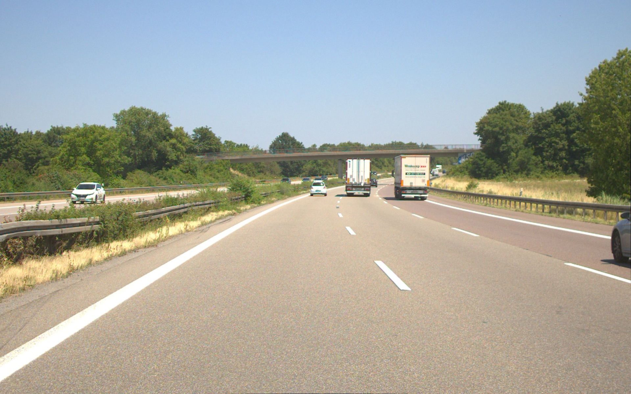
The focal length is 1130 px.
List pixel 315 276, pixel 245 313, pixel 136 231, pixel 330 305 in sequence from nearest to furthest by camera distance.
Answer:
pixel 245 313 → pixel 330 305 → pixel 315 276 → pixel 136 231

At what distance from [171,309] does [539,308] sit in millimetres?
4586

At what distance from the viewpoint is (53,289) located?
16.5 metres

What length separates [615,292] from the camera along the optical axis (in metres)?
16.6

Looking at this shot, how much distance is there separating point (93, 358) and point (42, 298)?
220 inches

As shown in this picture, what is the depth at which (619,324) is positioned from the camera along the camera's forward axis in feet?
41.3

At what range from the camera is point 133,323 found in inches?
480

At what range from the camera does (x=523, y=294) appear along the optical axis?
1600 centimetres

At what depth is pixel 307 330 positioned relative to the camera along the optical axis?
38.6 feet

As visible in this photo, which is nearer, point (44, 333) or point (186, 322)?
point (44, 333)

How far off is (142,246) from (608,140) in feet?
138

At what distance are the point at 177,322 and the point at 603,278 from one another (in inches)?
361

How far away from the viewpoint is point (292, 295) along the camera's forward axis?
15.3 m

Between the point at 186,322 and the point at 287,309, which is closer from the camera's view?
the point at 186,322

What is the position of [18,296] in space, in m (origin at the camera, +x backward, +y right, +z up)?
(-15.19, -3.98, -1.39)

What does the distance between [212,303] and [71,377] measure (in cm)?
550

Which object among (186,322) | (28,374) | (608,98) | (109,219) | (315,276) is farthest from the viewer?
(608,98)

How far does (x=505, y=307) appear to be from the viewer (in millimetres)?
14292

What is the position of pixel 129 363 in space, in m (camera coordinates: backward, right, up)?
(-9.49, -1.55, -1.43)

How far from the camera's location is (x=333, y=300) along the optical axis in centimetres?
1482

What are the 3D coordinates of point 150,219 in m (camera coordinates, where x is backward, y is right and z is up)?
(-31.23, -4.53, -0.73)

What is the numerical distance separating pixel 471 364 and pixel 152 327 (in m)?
3.72

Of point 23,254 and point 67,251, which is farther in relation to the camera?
point 67,251
